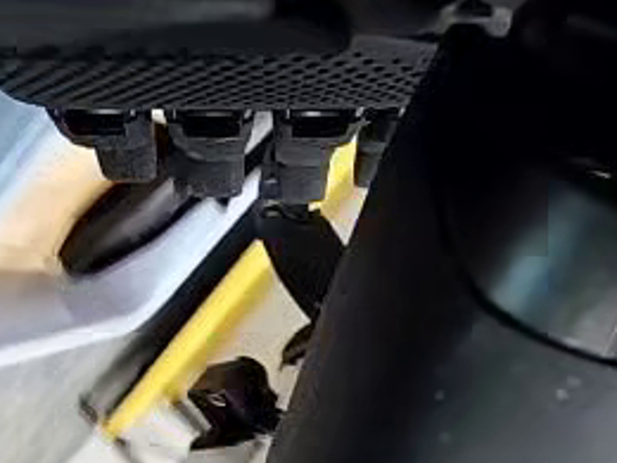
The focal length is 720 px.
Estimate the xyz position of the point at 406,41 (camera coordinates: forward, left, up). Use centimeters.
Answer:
(7.8, -1.0, 2.0)

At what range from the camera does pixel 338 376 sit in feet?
0.26

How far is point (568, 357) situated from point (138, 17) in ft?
0.17

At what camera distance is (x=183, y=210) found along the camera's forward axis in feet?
2.50

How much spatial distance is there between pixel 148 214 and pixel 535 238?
0.64 m

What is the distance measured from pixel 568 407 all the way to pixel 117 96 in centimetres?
6.7

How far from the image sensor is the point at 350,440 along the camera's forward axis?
8.2cm

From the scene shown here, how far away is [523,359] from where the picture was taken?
7.0 cm

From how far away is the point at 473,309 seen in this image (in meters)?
0.07

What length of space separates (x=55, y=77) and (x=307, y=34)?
3.6cm

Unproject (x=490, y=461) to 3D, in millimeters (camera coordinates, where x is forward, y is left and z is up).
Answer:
(76, -19, -24)

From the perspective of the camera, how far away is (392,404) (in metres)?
0.08

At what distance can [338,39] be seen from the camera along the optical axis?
0.233 feet

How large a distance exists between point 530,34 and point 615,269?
0.02 meters

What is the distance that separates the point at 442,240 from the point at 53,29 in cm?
4.5

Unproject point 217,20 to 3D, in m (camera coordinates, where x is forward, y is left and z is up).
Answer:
(0.071, 0.009, 0.021)

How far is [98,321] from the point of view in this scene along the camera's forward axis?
65.0 centimetres

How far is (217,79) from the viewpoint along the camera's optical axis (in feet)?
0.29
